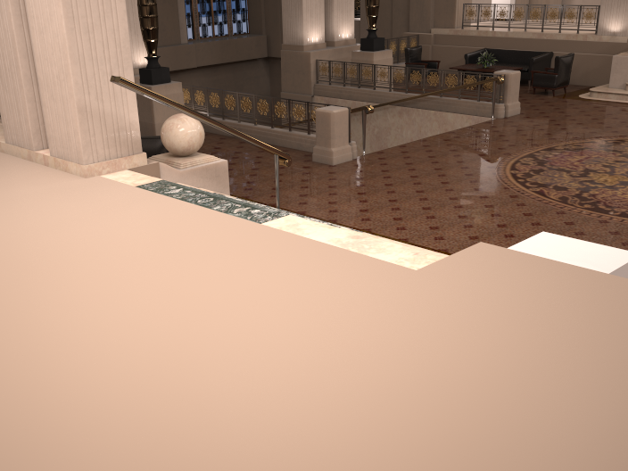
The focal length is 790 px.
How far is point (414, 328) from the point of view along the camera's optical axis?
14.6ft

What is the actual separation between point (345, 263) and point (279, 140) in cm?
838

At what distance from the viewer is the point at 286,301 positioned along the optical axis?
15.9 ft

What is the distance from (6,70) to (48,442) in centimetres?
619

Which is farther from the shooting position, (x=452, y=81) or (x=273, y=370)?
(x=452, y=81)

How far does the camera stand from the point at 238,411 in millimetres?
3626

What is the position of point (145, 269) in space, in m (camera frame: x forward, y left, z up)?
(5.43, 1.17, -0.24)

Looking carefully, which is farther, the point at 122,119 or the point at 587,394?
the point at 122,119

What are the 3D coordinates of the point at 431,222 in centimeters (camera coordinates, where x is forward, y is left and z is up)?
(943, -139, 15)

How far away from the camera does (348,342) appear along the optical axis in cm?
429

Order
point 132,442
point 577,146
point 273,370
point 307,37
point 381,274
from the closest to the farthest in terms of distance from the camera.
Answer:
point 132,442
point 273,370
point 381,274
point 577,146
point 307,37

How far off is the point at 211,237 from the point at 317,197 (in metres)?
4.61

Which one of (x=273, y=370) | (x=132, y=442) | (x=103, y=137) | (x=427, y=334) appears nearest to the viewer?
(x=132, y=442)

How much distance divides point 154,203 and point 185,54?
17.8 metres

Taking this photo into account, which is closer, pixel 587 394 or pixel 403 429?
pixel 403 429

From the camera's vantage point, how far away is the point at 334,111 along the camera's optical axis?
12050mm

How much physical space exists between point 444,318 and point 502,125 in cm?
1084

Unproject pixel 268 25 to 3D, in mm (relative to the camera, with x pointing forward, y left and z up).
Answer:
(26245, 1474, 6759)

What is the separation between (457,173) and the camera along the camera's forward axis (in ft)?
37.9

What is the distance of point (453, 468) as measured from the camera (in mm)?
3170

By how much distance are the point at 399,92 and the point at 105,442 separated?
47.6 feet

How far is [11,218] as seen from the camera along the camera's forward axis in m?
6.68

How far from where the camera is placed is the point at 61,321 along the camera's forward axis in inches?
183
